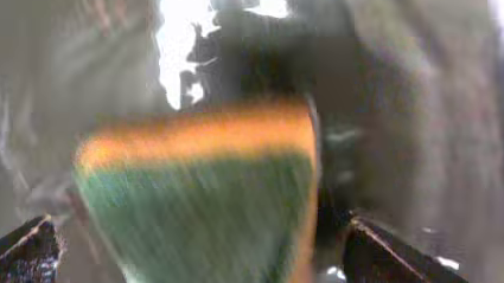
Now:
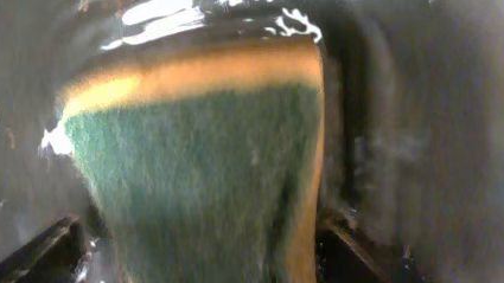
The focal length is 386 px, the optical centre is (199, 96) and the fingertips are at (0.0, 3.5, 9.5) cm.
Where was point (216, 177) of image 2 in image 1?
[219, 238]
